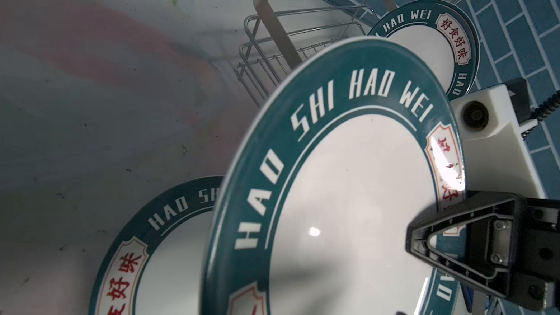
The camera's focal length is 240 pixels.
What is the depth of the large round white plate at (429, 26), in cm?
34.6
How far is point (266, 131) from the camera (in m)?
0.063
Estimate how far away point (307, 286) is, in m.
0.103
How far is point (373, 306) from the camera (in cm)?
13.5
